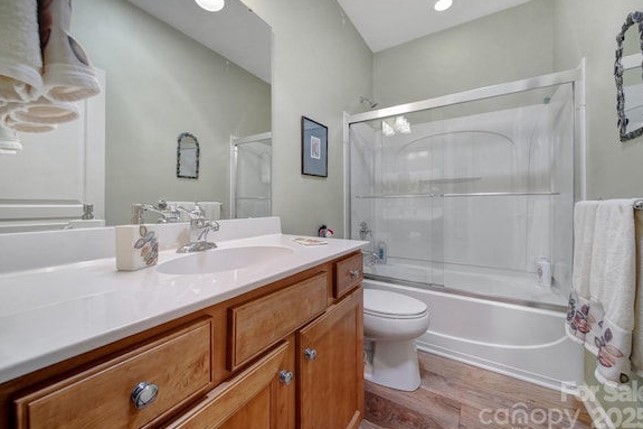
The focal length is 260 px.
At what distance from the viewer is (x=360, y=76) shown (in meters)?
2.39

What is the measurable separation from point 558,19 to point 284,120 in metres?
2.10

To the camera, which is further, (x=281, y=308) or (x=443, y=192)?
(x=443, y=192)

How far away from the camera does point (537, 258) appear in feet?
6.55

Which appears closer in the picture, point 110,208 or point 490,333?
point 110,208

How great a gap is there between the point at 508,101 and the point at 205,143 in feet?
7.28

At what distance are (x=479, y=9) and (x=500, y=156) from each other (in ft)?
3.99

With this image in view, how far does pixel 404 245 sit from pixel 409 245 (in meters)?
0.05

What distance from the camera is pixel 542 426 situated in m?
1.19

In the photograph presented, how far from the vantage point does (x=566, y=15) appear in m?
1.64

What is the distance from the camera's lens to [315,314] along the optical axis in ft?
2.60

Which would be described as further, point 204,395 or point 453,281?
point 453,281

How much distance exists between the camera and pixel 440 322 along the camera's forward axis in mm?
1744

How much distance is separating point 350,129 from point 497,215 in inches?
56.1

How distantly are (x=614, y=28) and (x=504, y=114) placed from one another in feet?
3.40

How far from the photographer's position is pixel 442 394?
1377mm

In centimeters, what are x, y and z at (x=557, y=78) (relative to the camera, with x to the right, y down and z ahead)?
(143, -82, 154)

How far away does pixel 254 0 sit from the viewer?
126 cm

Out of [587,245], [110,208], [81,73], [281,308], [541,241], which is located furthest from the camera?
[541,241]

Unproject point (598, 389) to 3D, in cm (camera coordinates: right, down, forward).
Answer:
(128, 80, 121)

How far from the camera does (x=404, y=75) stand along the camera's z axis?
2491 millimetres

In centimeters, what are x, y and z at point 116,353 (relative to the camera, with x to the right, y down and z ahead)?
(-28, 19, 36)

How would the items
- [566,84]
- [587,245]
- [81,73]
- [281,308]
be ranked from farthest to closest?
1. [566,84]
2. [587,245]
3. [281,308]
4. [81,73]
